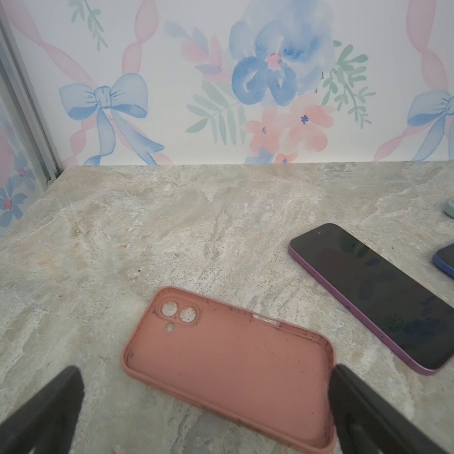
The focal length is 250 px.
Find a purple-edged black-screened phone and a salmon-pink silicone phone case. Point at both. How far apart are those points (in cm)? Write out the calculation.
Purple-edged black-screened phone: pixel (379, 299), depth ≈ 22.1 cm
Salmon-pink silicone phone case: pixel (241, 345), depth ≈ 20.2 cm
Difference in the image plane ≈ 12.7 cm
Depth difference = 22.1 - 20.2 = 1.9 cm
Total distance = √(difference in the image plane² + depth difference²) = √(12.7² + 1.9²) = 12.8 cm
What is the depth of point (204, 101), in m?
0.414
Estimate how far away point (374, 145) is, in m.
0.450
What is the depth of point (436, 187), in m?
0.367
